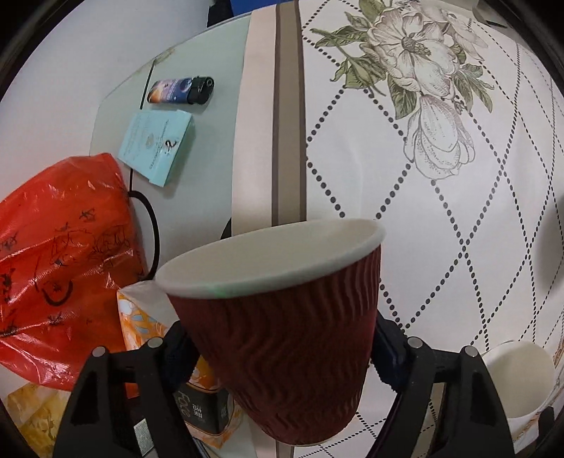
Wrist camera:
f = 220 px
> What's the range from the camera to the point at (327, 379)?
a) 36 mm b) 64 mm
b
> Estimate how far from the lens the point at (171, 219) is.
a) 156 mm b) 85 mm c) 286 mm
a
> Estimate depth: the point at (256, 56).
a) 244 mm b) 120 mm
b
> Please report the distance between the lens and the point at (354, 199).
a) 69 mm b) 114 mm c) 188 mm d) 309 mm
b
